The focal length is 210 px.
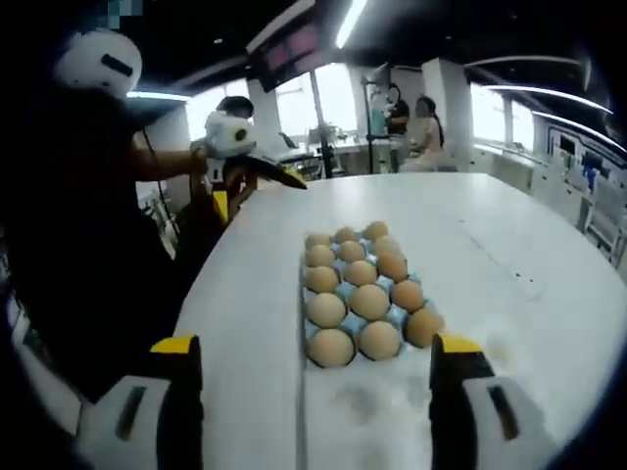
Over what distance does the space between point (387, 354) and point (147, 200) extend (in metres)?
3.796

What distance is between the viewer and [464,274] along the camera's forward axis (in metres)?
0.266

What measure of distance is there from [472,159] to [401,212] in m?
3.481

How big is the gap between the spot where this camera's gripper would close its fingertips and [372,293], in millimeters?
92

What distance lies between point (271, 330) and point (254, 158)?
287mm

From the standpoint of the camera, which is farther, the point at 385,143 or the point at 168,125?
the point at 168,125

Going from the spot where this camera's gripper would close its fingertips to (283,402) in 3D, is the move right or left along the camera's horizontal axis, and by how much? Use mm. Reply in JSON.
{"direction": "left", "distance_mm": 43}

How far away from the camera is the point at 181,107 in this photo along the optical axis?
10.233 ft

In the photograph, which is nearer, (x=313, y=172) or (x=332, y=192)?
(x=332, y=192)

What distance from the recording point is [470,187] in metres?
0.606

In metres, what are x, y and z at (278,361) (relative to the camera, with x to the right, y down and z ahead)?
(-0.042, 0.136, 0.201)

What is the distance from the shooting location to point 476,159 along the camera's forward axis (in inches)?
95.01

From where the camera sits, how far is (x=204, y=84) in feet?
9.848

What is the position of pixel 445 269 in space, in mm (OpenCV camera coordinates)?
(210, 47, 286)

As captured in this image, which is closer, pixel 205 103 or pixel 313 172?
pixel 313 172

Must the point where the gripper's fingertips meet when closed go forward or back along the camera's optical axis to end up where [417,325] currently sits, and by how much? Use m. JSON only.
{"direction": "forward", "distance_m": 0.042}

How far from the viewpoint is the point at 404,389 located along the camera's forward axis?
0.128m

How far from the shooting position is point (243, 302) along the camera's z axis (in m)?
0.291

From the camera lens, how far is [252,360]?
20.3 cm

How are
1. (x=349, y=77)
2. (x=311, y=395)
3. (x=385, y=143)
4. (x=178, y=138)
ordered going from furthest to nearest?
(x=178, y=138) → (x=349, y=77) → (x=385, y=143) → (x=311, y=395)

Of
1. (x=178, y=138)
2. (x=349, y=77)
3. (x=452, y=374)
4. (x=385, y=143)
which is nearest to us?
(x=452, y=374)

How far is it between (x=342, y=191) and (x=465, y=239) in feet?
1.408

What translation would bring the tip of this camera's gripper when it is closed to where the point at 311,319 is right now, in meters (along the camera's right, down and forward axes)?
(-0.016, 0.026, 0.074)

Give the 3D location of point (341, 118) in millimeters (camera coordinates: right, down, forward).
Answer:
(494, -2361, 3463)

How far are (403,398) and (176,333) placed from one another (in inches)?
12.18

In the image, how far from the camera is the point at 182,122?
3312 millimetres

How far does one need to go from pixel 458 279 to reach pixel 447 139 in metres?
4.074
